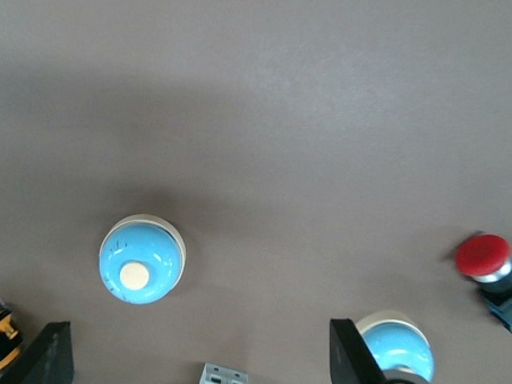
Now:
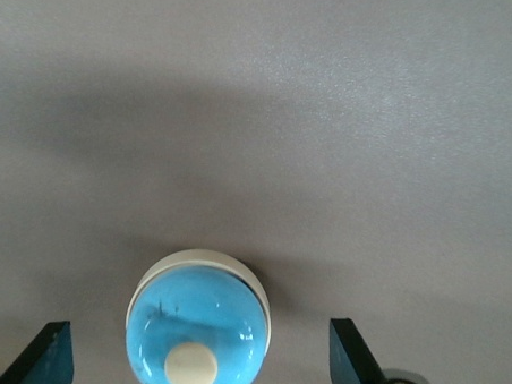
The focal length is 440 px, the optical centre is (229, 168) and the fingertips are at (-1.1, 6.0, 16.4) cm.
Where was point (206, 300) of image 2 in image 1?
[145, 241]
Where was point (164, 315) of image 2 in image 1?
[119, 249]
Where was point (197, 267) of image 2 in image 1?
[140, 224]
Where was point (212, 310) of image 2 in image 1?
[148, 247]
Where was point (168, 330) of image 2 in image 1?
[121, 256]
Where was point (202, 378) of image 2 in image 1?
[141, 281]
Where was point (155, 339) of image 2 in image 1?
[114, 261]
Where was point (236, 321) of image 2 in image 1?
[161, 251]
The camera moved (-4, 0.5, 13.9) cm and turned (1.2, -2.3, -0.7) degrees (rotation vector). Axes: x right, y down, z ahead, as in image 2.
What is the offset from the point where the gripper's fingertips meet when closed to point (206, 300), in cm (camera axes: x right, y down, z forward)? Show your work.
In image 1: (145, 241)
Lens distortion: small
With the camera's turn undone = (145, 241) rotated by (-1.2, 2.3, 0.7) degrees = (162, 249)
Parallax in y = 249 - 300 = -51 px
Pixels from centre = 249 - 168 = 81 px
Depth = (focal length * move down - pixels from centre * move ahead) / parallax = (440 * 0.5 - 81 * 13.9) / (-51) = (220 - 1125.9) / (-51) = -905.9 / (-51) = 17.8 cm
Right of the camera = (x - centre x) * depth / focal length = (206 - 229) * 17.8 / 440 = -0.9 cm
Down from the camera = (y - centre y) * depth / focal length = (300 - 168) * 17.8 / 440 = 5.3 cm
Offset = (right, down, depth) - fingertips = (-0.9, 5.3, 17.8) - (-1.1, 6.0, 16.4) = (0.2, -0.7, 1.4) cm
Between the fingers? maybe
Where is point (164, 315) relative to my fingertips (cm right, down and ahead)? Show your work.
In image 1: (119, 249)
Lens distortion: small
With the camera's turn undone = (119, 249) rotated by (-1.2, 2.3, 0.7) degrees = (136, 257)
Parallax in y = 257 - 315 = -58 px
Pixels from centre = 257 - 168 = 89 px
Depth = (focal length * move down - pixels from centre * move ahead) / parallax = (440 * 0.5 - 89 * 13.9) / (-58) = (220 - 1237.1) / (-58) = -1017.1 / (-58) = 17.5 cm
Right of the camera = (x - centre x) * depth / focal length = (164 - 229) * 17.5 / 440 = -2.6 cm
Down from the camera = (y - centre y) * depth / focal length = (315 - 168) * 17.5 / 440 = 5.8 cm
Offset = (right, down, depth) - fingertips = (-2.6, 5.8, 17.5) - (-1.1, 6.0, 16.4) = (-1.5, -0.2, 1.1) cm
Between the fingers? maybe
